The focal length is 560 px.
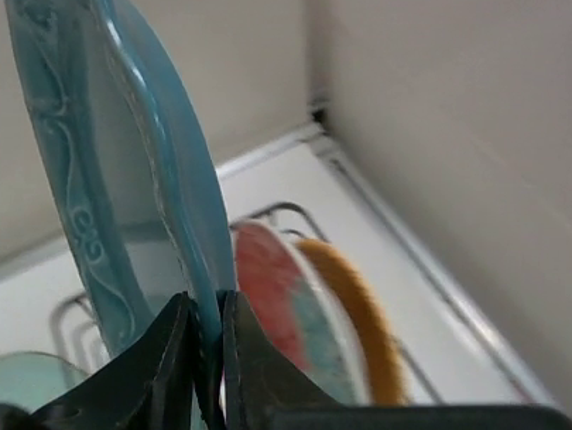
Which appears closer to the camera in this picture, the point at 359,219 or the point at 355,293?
the point at 355,293

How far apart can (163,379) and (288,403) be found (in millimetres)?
22

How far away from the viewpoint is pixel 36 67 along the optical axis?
0.649 ft

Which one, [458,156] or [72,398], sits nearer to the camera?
[72,398]

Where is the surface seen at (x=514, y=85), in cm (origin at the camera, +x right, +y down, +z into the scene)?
(17.1, -9.7, 44.0)

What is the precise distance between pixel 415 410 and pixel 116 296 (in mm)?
203

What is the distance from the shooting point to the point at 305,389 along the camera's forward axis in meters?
0.08

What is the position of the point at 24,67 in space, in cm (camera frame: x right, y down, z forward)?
(-9.7, -5.5, 20.0)

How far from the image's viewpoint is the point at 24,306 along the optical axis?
58.9 cm

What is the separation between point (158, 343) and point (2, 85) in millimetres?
507

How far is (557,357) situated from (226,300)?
0.48 metres

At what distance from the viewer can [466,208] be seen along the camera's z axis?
1.845 feet

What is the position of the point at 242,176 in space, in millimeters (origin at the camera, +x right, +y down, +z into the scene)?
(-55, -47, 688)

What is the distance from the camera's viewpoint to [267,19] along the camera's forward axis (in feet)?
2.02

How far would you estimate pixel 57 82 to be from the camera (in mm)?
197

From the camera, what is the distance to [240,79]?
2.151 ft

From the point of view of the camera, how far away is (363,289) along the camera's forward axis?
15.41 inches

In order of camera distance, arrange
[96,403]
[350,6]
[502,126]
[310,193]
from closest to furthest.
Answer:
[96,403] < [502,126] < [350,6] < [310,193]

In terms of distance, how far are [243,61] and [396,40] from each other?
0.18m

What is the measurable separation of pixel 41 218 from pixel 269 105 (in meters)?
0.31

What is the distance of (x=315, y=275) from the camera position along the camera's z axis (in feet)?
1.16

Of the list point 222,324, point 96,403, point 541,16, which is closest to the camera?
point 96,403
